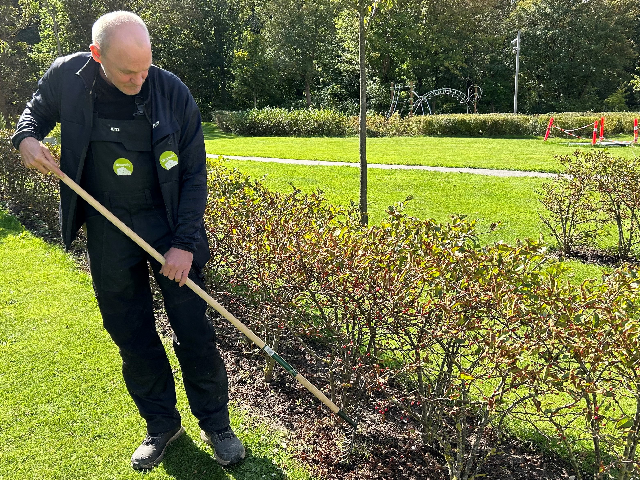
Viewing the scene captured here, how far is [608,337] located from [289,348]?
8.02ft

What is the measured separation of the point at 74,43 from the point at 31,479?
37891 mm

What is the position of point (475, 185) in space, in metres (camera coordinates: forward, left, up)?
(9.44, -3.00, 1.06)

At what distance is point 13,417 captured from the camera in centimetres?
320

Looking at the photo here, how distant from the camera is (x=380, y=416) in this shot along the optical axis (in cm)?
306

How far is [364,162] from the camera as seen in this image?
226 inches

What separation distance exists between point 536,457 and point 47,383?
10.9 ft

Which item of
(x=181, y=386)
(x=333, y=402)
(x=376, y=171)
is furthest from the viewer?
(x=376, y=171)

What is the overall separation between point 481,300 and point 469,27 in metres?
38.4

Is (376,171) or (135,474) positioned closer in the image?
(135,474)

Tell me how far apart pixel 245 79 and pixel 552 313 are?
122 feet

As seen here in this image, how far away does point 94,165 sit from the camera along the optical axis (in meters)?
2.47

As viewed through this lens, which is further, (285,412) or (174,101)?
(285,412)

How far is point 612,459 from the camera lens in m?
2.62

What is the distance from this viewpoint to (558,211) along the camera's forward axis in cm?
633

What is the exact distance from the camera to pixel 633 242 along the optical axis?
20.2 ft

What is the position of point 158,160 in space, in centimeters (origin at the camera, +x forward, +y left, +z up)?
(242, 80, 39)

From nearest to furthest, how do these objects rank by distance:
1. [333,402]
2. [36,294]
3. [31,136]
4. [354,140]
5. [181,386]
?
[31,136], [333,402], [181,386], [36,294], [354,140]

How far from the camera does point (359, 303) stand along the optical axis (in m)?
2.53

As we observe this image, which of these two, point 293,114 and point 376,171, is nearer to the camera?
point 376,171

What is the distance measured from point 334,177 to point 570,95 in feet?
111

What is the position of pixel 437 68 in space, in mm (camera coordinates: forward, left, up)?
(36366, -8708, 12755)

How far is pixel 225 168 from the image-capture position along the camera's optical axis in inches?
202
